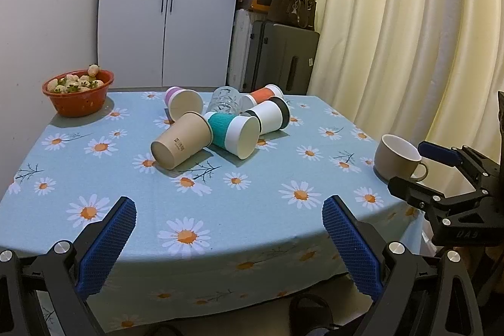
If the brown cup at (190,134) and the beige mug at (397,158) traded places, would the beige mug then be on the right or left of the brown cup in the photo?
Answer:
left
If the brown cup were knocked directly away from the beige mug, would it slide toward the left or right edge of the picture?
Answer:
left
